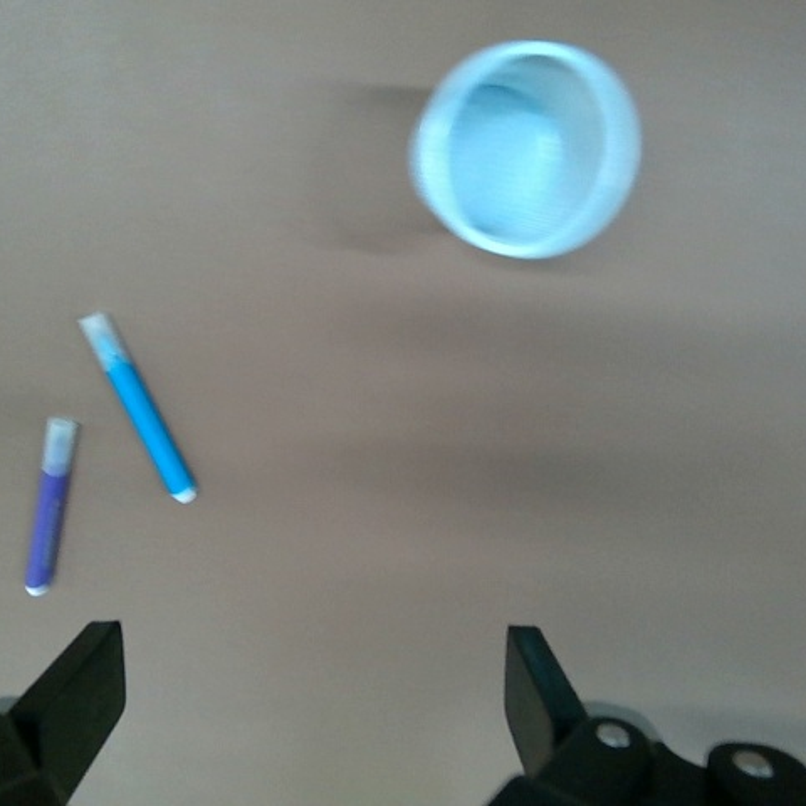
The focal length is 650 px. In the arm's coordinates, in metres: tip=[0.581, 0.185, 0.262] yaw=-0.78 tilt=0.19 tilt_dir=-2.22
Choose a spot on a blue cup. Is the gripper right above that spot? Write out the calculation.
Blue cup: pixel (526, 148)
Spot straight below the gripper: (333, 376)
Gap right in the picture ≈ 0.111 m
Gap up in the picture ≈ 0.134 m
Picture right, in the arm's axes = (cos(yaw), sin(yaw)) = (cos(-0.78), sin(-0.78)) = (0.711, -0.703)
Picture up, in the arm's axes = (-sin(yaw), cos(yaw)) = (0.703, 0.711)
Move = gap right × picture right + gap up × picture up = 0.111 × (0.711, -0.703) + 0.134 × (0.703, 0.711) = (0.173, 0.017) m
Target = tip + move = (0.581, 0.185) + (0.173, 0.017) = (0.754, 0.202) m
Length of the move = √(0.173² + 0.017²) = 0.174 m
Lined up (within 0.02 m)? 0.174 ≥ 0.02, so no
